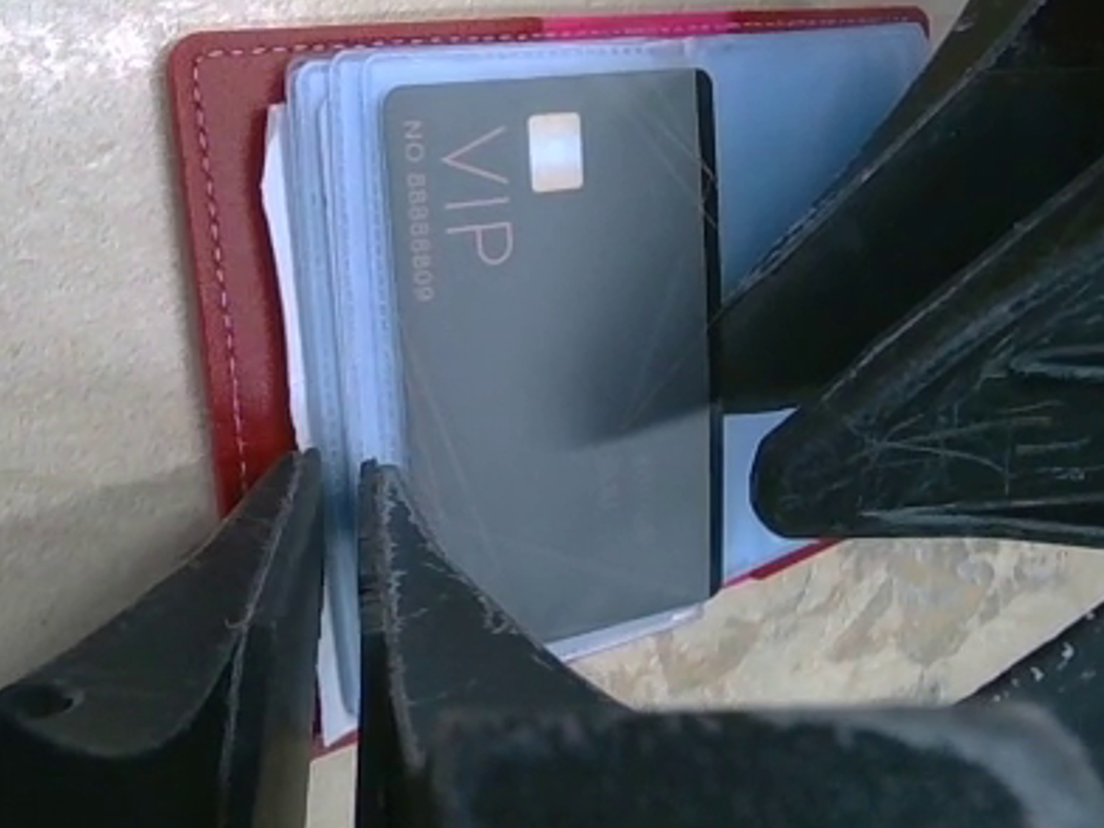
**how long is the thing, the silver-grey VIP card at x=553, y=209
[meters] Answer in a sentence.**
The length of the silver-grey VIP card at x=553, y=209 is about 0.086 m.

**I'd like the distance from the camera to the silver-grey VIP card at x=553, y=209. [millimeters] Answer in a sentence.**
The silver-grey VIP card at x=553, y=209 sits 160 mm from the camera.

